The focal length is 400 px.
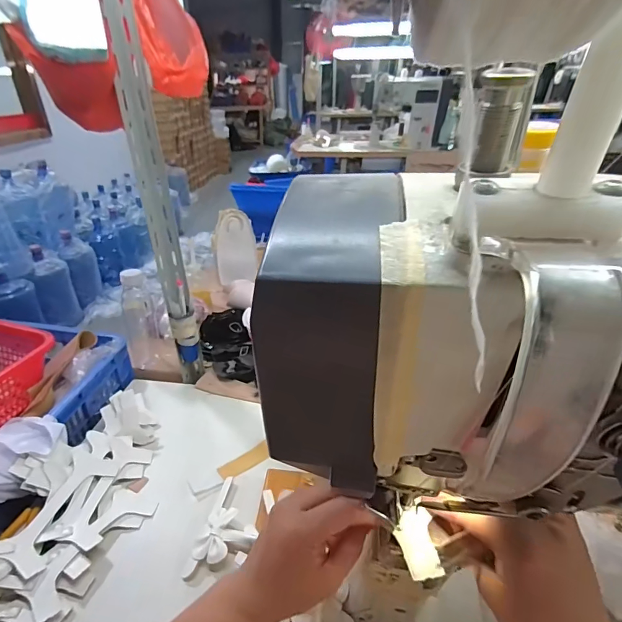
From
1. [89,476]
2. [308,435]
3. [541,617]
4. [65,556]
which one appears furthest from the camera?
[89,476]

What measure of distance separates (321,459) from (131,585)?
0.38m

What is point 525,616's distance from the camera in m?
0.24

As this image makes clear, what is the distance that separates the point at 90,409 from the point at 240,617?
50.7 centimetres

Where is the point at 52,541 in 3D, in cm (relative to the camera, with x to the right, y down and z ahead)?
(-30.7, 27.5, 43.2)

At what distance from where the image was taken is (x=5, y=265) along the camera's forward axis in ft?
5.96

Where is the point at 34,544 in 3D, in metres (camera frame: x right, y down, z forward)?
(-0.319, 0.269, 0.417)

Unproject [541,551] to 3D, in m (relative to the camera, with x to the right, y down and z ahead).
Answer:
(0.139, 0.148, 0.246)

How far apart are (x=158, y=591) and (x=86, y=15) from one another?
0.62 m

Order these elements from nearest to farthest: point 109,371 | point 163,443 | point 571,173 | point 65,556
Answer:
point 571,173
point 65,556
point 163,443
point 109,371

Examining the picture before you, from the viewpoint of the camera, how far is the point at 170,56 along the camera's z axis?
1.741 ft

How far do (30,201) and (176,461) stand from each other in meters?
2.02

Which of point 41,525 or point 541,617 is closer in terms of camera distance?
point 541,617

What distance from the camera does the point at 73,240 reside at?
2.24 metres

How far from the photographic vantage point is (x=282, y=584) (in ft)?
0.90

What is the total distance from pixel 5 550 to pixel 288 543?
1.201ft

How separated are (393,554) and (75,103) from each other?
1.979 feet

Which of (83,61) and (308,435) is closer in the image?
(308,435)

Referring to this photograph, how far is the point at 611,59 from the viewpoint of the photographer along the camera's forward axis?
11.1 centimetres

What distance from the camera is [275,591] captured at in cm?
27.5

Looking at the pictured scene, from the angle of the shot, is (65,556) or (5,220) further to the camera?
(5,220)

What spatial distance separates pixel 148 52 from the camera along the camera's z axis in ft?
1.67

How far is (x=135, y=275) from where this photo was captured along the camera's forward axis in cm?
72.6
